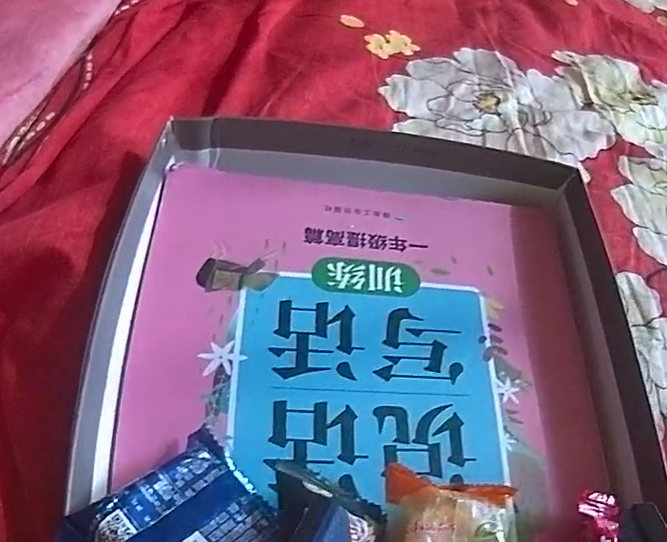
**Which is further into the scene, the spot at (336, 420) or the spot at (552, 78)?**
spot at (552, 78)

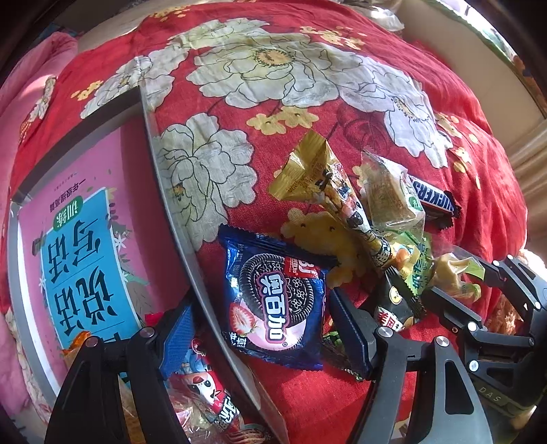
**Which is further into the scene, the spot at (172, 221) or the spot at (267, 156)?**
spot at (267, 156)

